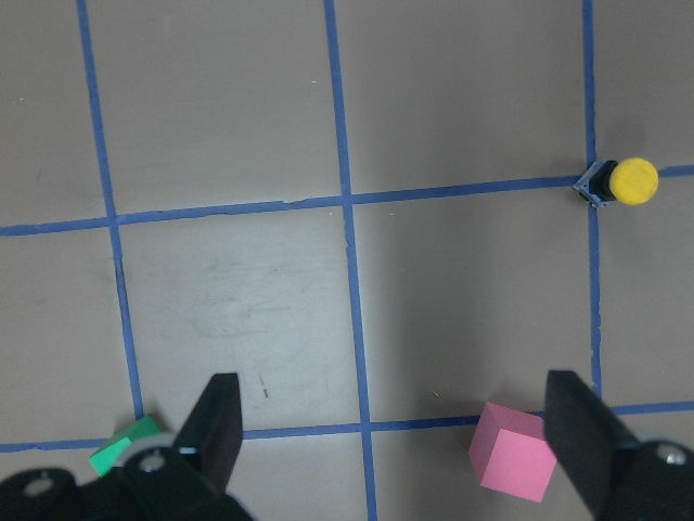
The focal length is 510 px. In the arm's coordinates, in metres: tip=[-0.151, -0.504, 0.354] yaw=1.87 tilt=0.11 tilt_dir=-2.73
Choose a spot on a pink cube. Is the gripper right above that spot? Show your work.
Pink cube: at (513, 452)
Where the gripper would land: (379, 262)
Error right in the image: about 0.122 m
Error up in the image: about -0.172 m
Image right, in the arm's axes = (cos(yaw), sin(yaw)) = (cos(1.87), sin(1.87)) = (-0.295, 0.956)
Image up, in the arm's axes = (-sin(yaw), cos(yaw)) = (-0.956, -0.295)
Move = error right * image right + error up * image up = 0.122 * (-0.295, 0.956) + (-0.172) * (-0.956, -0.295) = (0.128, 0.167) m
Goal = tip + move = (-0.151, -0.504) + (0.128, 0.167) = (-0.023, -0.337) m
Length of the move = sqrt(0.128^2 + 0.167^2) = 0.210 m
Lined up (within 0.02 m)? 0.210 >= 0.02, so no
